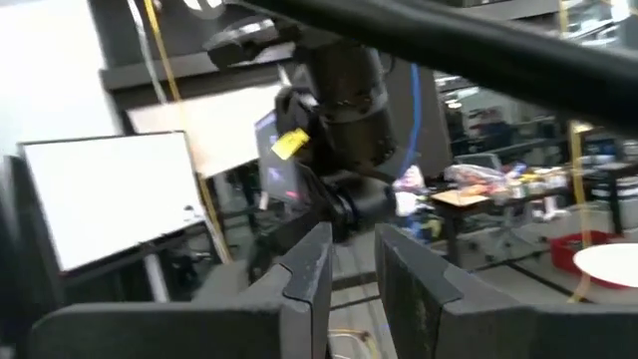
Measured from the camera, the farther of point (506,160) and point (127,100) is point (506,160).
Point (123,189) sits 2.4 meters from the camera.
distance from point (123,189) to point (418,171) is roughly 2.6 meters
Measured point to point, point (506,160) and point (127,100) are 3.9 meters apart.
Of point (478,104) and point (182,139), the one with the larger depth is point (478,104).
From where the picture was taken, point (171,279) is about 3.0 meters away.
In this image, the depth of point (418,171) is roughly 3.2 meters.
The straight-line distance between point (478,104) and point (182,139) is 3.1 meters.
